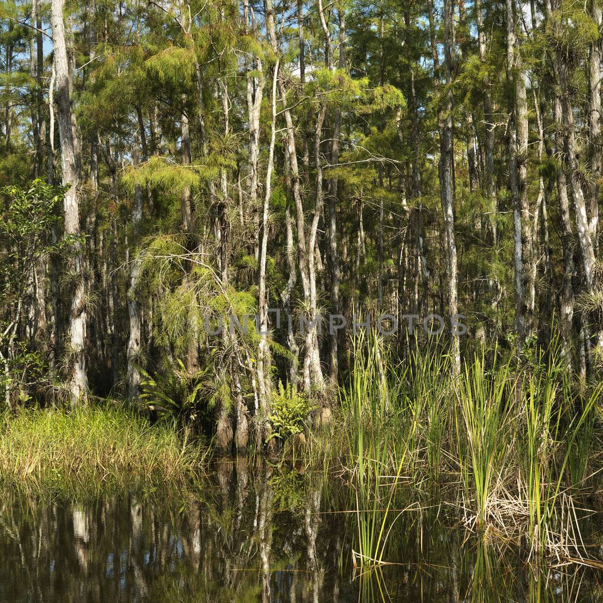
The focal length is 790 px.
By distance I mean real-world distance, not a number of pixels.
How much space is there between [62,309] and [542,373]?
67.5 feet

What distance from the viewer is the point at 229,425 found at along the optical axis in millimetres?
12690

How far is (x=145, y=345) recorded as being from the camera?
21.5 m

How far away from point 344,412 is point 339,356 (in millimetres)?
16200

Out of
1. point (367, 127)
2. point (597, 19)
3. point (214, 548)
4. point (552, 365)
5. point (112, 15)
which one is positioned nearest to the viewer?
point (552, 365)

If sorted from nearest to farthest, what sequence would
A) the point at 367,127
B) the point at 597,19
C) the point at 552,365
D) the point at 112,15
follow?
1. the point at 552,365
2. the point at 597,19
3. the point at 112,15
4. the point at 367,127

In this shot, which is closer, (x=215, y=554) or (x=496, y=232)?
(x=215, y=554)

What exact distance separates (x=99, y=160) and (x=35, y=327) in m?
9.56

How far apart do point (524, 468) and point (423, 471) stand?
1.25m

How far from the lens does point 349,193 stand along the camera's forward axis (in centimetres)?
1978

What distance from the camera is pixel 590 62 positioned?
554 inches

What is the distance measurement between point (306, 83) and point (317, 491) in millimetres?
8043

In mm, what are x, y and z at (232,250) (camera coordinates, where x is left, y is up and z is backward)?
(1039, 767, -12045)

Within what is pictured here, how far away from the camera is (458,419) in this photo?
6.64m

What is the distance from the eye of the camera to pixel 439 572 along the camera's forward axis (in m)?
5.85

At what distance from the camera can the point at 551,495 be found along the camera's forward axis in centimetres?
611

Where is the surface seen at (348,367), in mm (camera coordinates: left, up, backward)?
(-1294, -1841, -21894)

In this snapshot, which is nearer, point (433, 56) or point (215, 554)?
point (215, 554)

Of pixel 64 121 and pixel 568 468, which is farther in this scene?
pixel 64 121

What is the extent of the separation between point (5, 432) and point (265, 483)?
3809mm

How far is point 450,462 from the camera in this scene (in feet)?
24.0

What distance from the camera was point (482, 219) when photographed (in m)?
19.6

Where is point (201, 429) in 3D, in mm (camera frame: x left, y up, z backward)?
(1653, -2122, -13200)
